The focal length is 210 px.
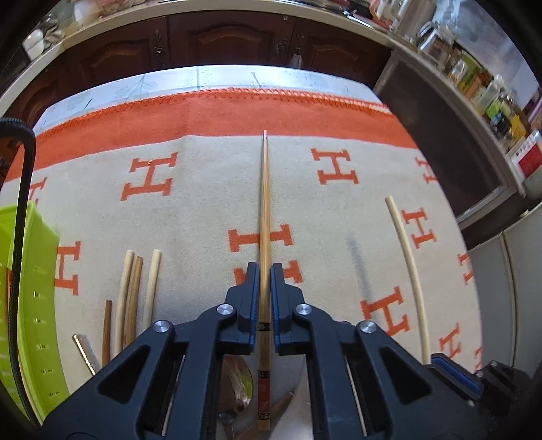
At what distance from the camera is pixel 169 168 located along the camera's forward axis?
0.566ft

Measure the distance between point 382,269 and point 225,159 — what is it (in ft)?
0.576

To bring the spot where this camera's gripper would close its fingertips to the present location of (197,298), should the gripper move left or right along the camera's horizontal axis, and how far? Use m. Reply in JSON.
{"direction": "left", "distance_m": 0.047}

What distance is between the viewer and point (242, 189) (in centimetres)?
17.5

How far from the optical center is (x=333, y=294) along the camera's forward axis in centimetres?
14.6

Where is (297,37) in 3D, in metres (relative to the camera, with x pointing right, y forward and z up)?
(0.101, 0.476, 0.561)

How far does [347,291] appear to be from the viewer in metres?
0.149

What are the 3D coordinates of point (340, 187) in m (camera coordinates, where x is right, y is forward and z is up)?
(0.073, 0.194, 0.026)

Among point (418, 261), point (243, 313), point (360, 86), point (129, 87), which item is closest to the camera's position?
point (243, 313)

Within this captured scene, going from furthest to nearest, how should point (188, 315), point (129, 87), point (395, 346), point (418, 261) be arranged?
1. point (129, 87)
2. point (418, 261)
3. point (188, 315)
4. point (395, 346)

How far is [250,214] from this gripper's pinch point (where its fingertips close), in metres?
0.050

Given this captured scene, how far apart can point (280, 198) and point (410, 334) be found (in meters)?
0.181

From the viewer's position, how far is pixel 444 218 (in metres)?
0.209

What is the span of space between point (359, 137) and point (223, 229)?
209mm

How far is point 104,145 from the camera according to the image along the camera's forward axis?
0.570 ft

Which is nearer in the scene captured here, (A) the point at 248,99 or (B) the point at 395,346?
(B) the point at 395,346

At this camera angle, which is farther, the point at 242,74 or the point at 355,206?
the point at 242,74

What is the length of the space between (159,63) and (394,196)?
698 millimetres

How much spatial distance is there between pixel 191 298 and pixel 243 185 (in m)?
0.101

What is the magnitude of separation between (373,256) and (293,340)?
0.435ft

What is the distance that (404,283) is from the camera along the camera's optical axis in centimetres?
15.8

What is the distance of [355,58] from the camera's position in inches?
21.90

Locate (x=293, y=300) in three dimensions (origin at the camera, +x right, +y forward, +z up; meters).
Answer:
(0.012, 0.086, -0.038)

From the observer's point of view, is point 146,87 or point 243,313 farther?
point 146,87

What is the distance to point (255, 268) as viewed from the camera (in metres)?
0.105

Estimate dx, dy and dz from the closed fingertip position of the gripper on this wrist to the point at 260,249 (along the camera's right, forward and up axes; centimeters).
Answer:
(-0.4, 0.8, 1.1)

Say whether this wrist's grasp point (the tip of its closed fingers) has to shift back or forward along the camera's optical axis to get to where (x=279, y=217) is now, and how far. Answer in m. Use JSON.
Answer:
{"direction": "forward", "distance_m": 0.038}
